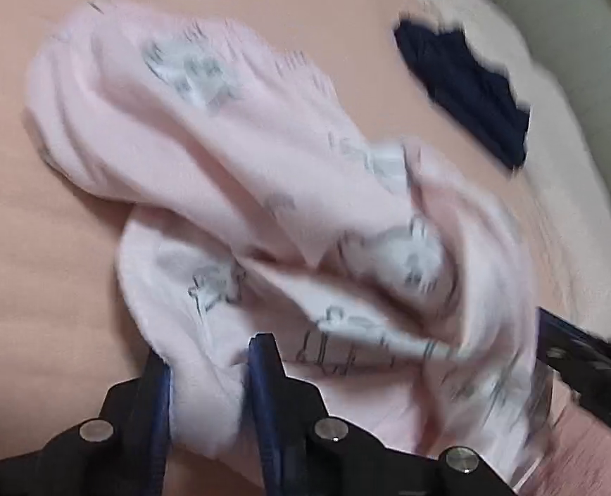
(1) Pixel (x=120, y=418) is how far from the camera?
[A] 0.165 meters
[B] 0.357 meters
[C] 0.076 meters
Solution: C
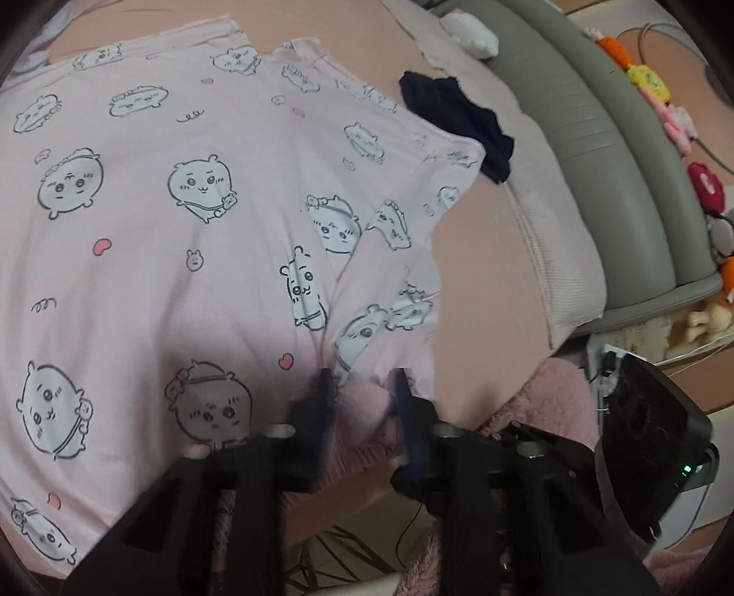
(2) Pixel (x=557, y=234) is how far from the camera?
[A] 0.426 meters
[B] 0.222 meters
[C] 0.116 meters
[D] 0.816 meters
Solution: A
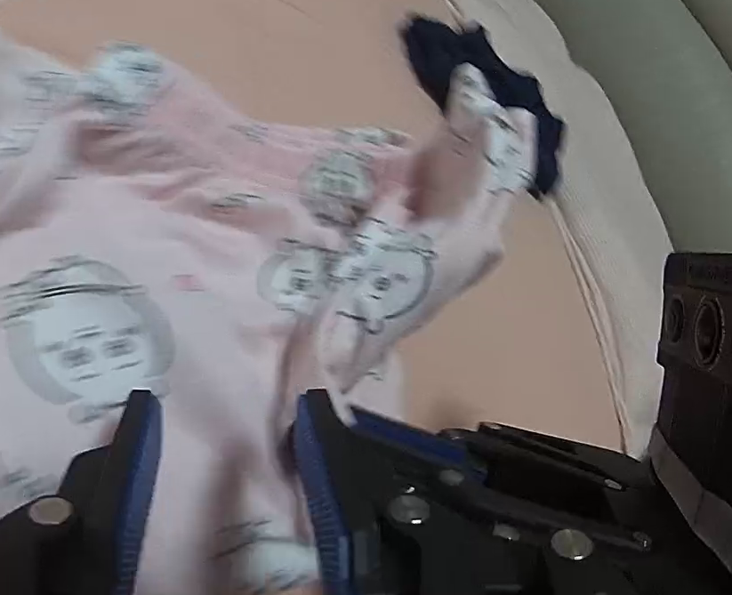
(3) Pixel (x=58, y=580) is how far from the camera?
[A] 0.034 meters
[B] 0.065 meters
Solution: B
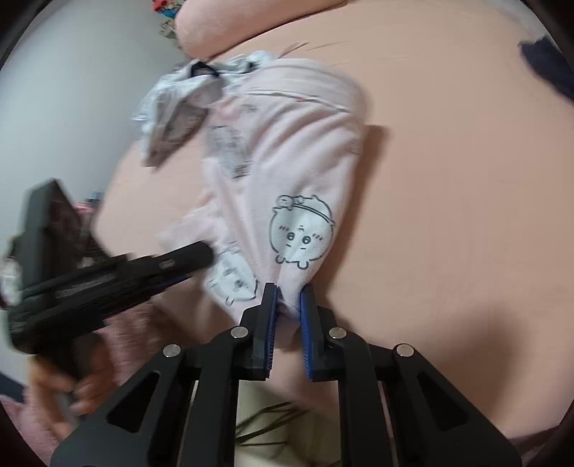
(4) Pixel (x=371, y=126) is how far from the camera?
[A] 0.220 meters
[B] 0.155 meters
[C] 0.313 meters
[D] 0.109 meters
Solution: B
